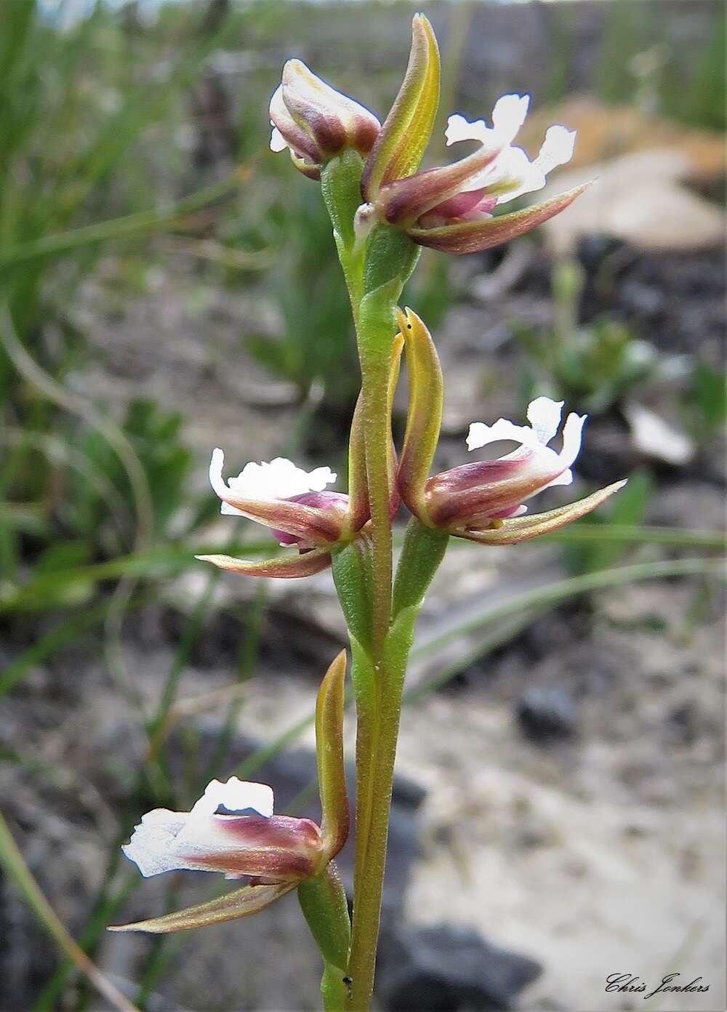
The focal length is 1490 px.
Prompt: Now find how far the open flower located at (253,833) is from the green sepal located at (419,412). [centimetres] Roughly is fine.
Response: About 2 cm

